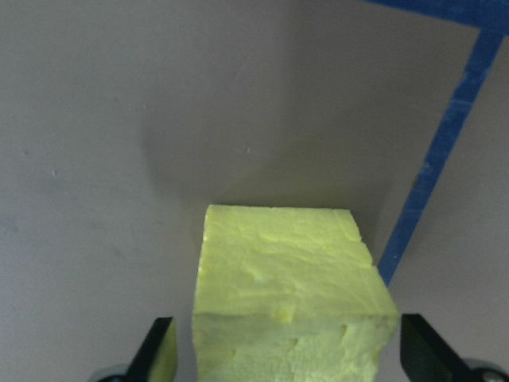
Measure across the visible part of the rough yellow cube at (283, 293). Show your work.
Physical span ≈ 6.1 cm
Endpoints: (196, 293), (388, 293)
Span in pixels = 388 - 196 = 192 px
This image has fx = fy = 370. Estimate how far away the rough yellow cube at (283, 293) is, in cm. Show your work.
Depth = focal length * physical span / span in pixels = 370 * 6.1 / 192 = 11.8 cm
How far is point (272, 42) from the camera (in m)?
0.127
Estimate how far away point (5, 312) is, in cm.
17.4
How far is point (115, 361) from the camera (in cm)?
19.5
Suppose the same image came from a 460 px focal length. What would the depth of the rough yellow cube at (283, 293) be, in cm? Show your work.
Depth = focal length * physical span / span in pixels = 460 * 6.1 / 192 = 14.6 cm
